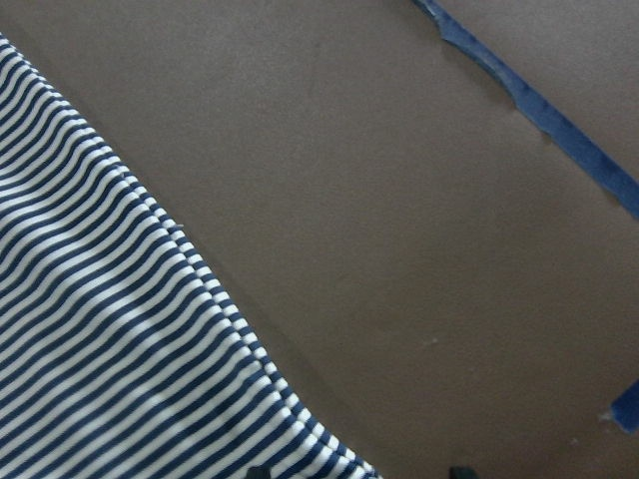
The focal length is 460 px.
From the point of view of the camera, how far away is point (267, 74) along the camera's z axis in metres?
0.196

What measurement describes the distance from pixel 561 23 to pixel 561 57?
0.051 feet

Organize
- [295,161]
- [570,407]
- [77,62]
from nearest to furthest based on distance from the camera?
[570,407] → [295,161] → [77,62]

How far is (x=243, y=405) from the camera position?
6.35 inches

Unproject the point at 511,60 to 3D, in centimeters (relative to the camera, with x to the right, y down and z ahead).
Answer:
(7.6, -7.1, 18.4)

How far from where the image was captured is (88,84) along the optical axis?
0.679 feet

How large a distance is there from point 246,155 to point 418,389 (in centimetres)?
11.2

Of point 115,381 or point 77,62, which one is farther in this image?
point 77,62

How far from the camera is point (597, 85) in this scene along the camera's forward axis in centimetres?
17.7

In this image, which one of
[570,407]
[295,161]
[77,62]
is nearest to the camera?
[570,407]

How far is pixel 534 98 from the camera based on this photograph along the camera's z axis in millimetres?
179

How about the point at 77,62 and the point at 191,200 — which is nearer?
the point at 191,200

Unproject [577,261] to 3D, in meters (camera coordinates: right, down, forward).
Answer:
(0.091, 0.009, 0.164)

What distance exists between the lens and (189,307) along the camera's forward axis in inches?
6.83

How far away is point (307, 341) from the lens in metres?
0.169

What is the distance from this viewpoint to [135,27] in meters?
0.210

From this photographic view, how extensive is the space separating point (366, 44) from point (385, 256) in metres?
0.091

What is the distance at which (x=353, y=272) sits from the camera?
0.568ft

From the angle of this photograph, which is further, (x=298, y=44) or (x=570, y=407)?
(x=298, y=44)

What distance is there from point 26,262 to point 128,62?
97 mm

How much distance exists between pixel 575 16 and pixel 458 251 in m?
0.109

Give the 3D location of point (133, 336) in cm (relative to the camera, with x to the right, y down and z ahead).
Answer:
(-7.1, 3.7, 17.4)

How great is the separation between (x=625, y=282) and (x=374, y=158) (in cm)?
9.9
